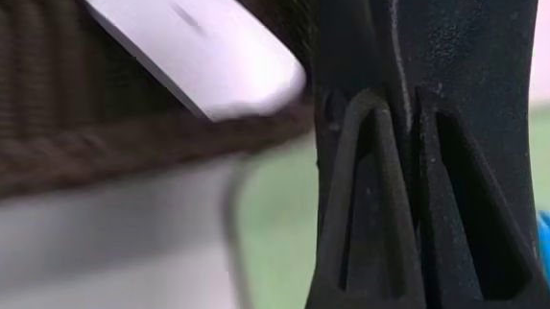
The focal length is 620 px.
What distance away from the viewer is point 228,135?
0.257m

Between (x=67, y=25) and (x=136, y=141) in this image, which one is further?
(x=67, y=25)

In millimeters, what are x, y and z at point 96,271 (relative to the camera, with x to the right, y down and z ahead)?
(-89, 59, 331)

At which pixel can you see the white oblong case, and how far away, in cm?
[188, 34], 33.6 cm

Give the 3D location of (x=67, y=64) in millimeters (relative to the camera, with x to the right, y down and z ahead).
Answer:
(-119, -53, 373)

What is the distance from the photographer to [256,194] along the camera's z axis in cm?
34.3

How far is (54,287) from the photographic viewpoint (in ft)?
1.074

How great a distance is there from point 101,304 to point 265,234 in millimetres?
88

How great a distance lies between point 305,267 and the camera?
33.0 cm

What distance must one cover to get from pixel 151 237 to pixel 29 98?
0.352 feet

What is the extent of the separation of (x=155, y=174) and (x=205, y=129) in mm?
106

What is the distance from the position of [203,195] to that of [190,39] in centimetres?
8.5

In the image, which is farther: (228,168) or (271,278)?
(228,168)

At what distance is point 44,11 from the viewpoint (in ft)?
1.275

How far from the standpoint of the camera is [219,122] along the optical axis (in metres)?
0.257

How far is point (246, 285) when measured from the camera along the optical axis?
328 mm

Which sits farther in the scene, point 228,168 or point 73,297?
point 228,168

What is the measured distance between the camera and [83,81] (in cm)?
36.9
